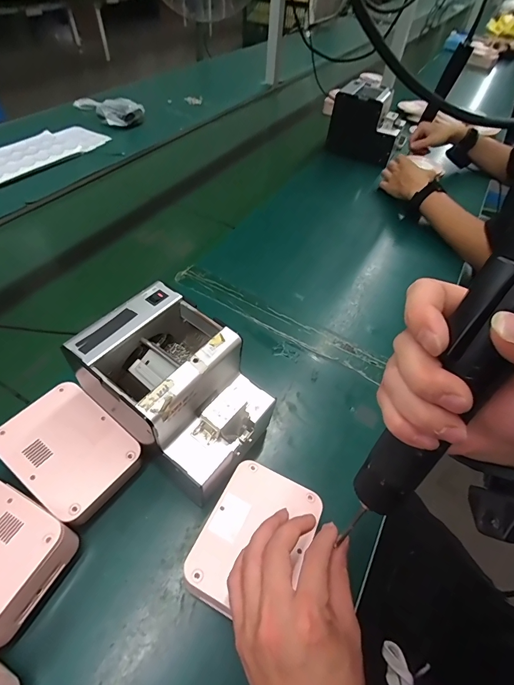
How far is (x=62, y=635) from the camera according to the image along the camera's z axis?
0.32m

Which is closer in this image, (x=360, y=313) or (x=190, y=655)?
(x=190, y=655)

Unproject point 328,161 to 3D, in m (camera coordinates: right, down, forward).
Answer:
(0.193, -0.490, 0.951)

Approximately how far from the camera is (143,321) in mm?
361

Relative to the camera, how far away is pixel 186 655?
31.8 cm

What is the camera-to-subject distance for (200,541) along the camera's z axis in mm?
327

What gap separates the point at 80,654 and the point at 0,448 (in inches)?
7.97

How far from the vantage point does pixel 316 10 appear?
2.01m

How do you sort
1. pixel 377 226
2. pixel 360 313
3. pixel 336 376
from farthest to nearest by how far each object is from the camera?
pixel 377 226 → pixel 360 313 → pixel 336 376

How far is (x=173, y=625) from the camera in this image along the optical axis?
0.33 meters

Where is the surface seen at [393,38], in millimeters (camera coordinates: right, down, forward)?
(467, -1043, 1206)

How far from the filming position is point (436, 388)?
17.9 centimetres

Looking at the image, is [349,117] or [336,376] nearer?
[336,376]

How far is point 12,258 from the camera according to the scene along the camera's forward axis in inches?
29.01

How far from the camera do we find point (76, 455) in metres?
0.36

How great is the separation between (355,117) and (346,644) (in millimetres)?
1035

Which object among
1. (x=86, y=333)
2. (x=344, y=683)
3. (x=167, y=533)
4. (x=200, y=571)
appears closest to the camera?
(x=344, y=683)

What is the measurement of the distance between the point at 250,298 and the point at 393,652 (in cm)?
49.8

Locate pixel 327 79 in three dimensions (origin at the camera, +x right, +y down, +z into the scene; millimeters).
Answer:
(197, -735, 981)

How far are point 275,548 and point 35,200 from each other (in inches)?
32.98

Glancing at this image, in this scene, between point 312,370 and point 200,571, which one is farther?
point 312,370

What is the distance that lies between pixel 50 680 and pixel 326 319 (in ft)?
1.72

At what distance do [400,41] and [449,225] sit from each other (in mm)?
902
